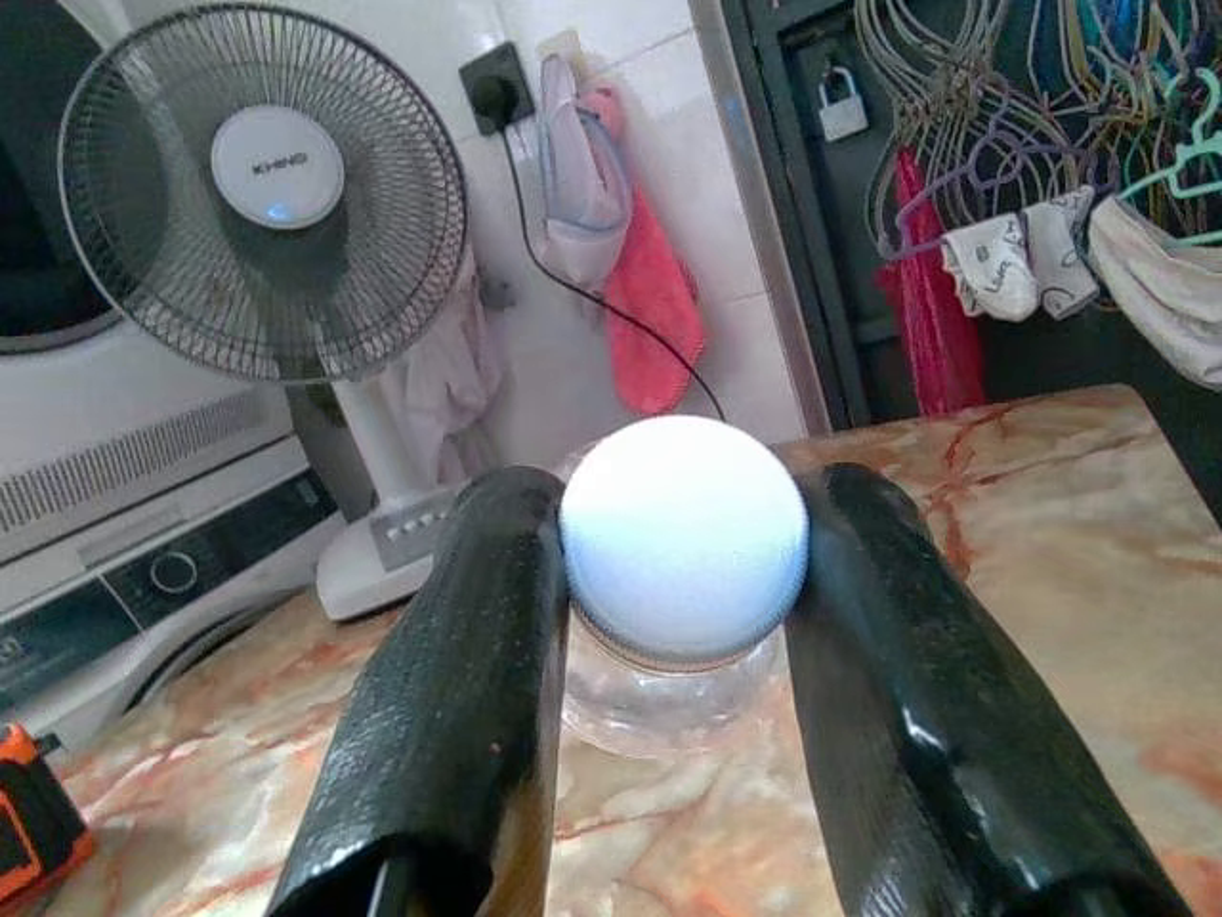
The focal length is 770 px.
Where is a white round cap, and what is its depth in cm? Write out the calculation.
Position in the image: (684, 530)
Edge pixels: (669, 416), (704, 664)
Span in the image = √((704 - 669)² + (664 - 416)²) = 250 px
Physical span ≈ 2.9 cm
Distance = focal length · physical span / span in the image = 770 · 2.9 / 250 = 8.9 cm
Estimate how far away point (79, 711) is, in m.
0.807
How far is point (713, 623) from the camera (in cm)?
8.5
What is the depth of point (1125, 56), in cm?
71.5
